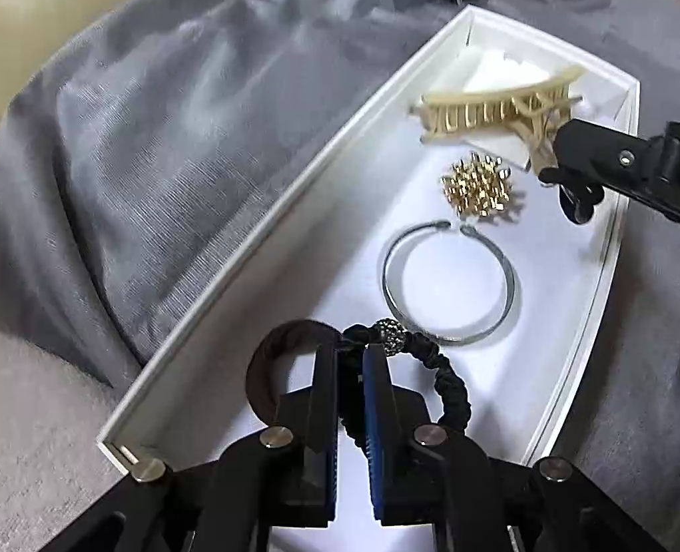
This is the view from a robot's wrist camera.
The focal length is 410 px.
Estimate the real-world distance between pixel [549, 287] and pixel [483, 194]. Report lengths in inches. -> 2.3 inches.
Estimate the real-world distance between pixel [246, 106] and pixel [549, 315]. Report lengths in inches. -> 7.9 inches.
Estimate the real-world distance between pixel [318, 232] and pixel [569, 112]. Report lengths in inches. -> 6.6 inches.
Depth order question: does pixel [549, 315] come after pixel [246, 106] going away from the camera? -> No.
Say whether pixel [318, 232] is located less than 5.8 inches from the camera that shot this. -> No.
As seen in the photo, which lies farther from the camera: pixel [549, 287] or pixel [374, 32]? -> Pixel [374, 32].
